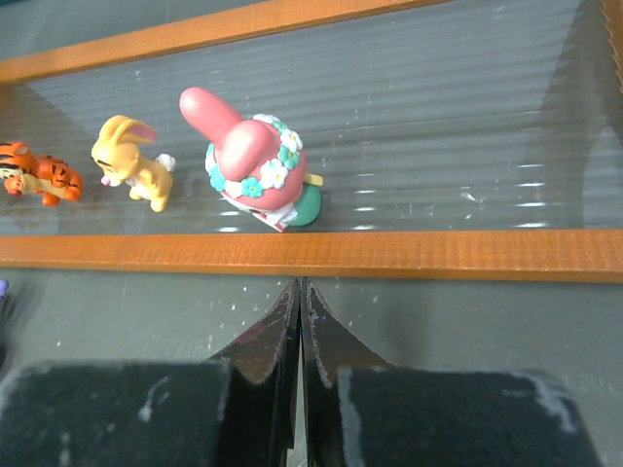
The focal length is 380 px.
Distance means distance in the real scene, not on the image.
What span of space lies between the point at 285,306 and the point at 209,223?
13.1cm

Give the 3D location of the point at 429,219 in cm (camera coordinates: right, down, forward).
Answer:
(5.9, -0.9, 19.1)

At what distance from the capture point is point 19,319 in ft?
0.827

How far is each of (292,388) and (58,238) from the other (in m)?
0.234

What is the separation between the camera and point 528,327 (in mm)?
163

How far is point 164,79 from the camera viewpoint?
293 mm

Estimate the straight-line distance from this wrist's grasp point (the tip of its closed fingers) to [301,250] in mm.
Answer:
36

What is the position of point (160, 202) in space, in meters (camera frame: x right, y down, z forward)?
(-0.090, -0.020, 0.225)

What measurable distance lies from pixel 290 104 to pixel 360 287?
0.129 metres

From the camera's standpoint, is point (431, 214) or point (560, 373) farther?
point (431, 214)

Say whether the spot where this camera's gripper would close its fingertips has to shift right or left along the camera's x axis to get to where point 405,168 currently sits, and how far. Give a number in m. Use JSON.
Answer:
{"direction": "right", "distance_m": 0.054}

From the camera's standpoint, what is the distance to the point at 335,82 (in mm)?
241

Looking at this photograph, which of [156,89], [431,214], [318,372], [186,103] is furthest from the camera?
[156,89]

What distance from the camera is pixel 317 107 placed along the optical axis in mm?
239

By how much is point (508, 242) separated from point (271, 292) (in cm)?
11.7

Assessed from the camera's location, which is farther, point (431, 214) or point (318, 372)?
point (431, 214)

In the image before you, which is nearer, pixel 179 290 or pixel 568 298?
pixel 568 298

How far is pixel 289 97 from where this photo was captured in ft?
0.813

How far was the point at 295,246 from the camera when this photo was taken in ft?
0.604

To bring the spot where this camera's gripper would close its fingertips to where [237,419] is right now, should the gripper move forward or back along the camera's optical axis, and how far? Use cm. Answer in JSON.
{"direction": "back", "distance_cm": 11.2}

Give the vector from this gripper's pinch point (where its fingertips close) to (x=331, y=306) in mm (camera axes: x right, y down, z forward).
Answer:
(14, 15, 44)

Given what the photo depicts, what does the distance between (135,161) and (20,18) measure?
1.156 ft

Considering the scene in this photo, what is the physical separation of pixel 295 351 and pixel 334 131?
6.67 inches

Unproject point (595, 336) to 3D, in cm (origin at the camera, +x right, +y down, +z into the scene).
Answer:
(11.7, 4.1, 15.5)

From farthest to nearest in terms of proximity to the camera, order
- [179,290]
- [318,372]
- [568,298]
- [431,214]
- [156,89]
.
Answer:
[156,89] > [179,290] > [431,214] > [568,298] > [318,372]

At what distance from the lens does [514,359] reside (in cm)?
16.0

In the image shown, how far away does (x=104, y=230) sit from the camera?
25.2 cm
